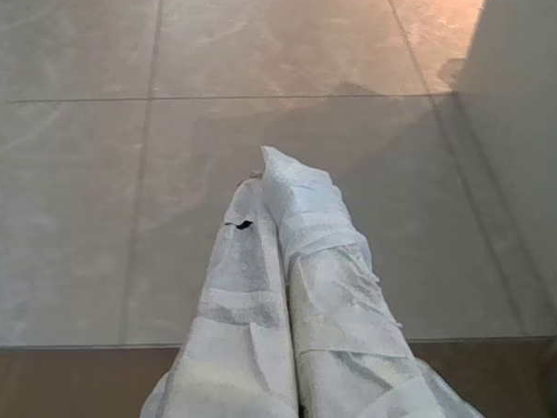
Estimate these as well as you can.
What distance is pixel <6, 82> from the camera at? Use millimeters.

1319

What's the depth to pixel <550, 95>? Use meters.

0.989

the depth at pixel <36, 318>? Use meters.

0.899

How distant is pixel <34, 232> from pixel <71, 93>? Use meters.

0.407

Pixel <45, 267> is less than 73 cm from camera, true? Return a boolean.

false

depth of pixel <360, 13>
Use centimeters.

160.1

